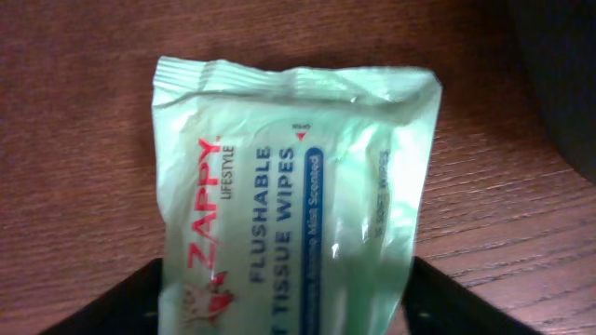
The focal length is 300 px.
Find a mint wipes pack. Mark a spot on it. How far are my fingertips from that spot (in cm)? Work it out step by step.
Where the fingertips would meet: pixel (295, 274), depth ~ 9.5 cm
Mint wipes pack: pixel (292, 147), depth ~ 7.7 cm
Ahead = object depth - fingertip depth = 7.7 - 9.5 = -1.8 cm
Right of the fingertips ~ -0.1 cm
Down from the fingertips ~ -3.9 cm
Total distance = sqrt(ahead**2 + right**2 + down**2) = sqrt((-1.8)**2 + (-0.1)**2 + (-3.9)**2) = 4.3 cm
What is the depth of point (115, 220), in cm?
10.5
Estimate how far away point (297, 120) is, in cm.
8.0
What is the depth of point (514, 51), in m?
0.106
